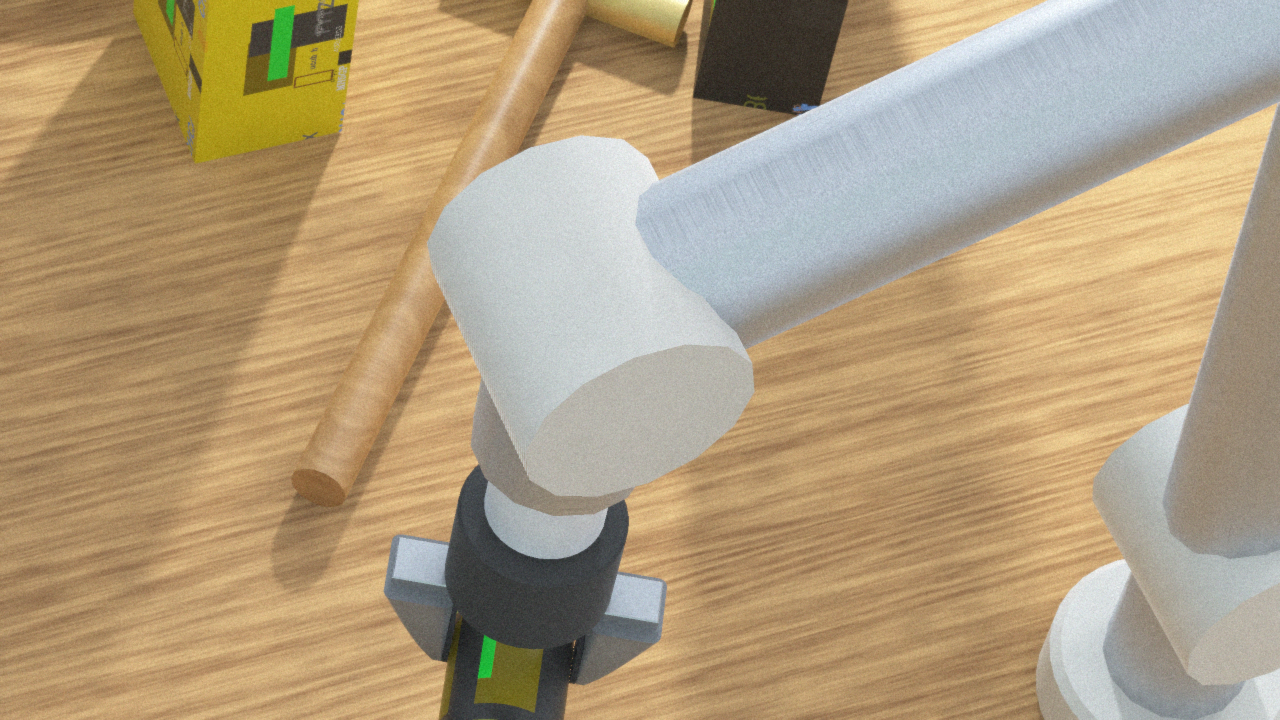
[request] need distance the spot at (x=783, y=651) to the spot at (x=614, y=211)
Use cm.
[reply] 48 cm
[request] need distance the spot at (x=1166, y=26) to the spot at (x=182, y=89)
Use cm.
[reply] 65 cm
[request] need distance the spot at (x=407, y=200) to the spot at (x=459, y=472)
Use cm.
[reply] 15 cm
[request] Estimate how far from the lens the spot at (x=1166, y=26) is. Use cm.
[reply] 136 cm
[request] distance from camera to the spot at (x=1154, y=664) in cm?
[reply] 174 cm
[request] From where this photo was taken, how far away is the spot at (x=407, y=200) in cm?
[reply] 191 cm
